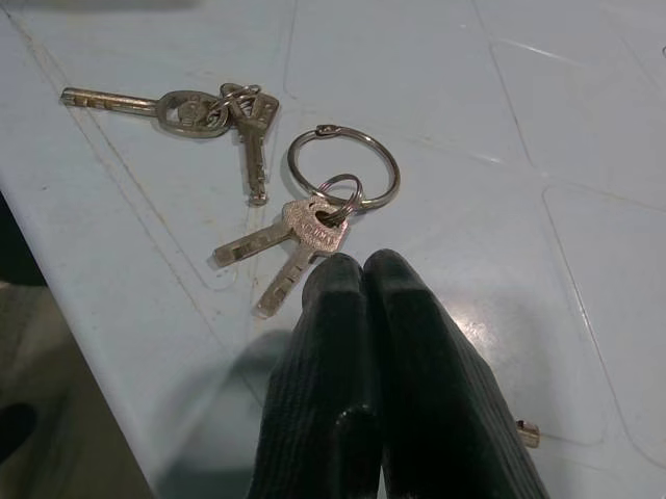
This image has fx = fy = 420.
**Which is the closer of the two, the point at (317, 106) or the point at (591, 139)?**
The point at (317, 106).

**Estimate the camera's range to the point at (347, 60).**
18.8 cm.

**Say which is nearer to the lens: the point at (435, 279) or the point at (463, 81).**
The point at (435, 279).

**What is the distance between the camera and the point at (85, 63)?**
14.8 cm.

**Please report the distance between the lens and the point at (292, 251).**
12.6 cm.

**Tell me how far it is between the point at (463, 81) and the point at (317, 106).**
8.1 cm.

